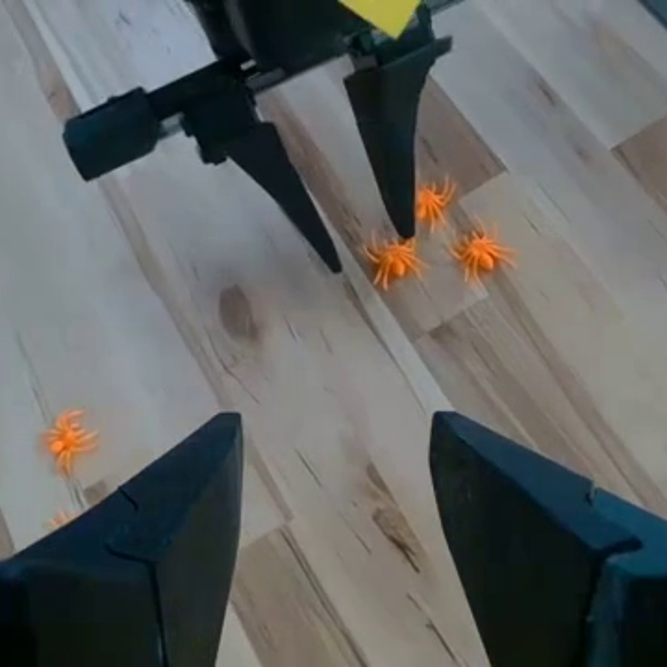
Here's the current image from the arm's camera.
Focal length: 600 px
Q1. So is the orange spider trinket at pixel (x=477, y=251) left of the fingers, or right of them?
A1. right

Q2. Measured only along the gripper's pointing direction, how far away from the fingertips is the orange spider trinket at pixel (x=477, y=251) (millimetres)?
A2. 190 millimeters

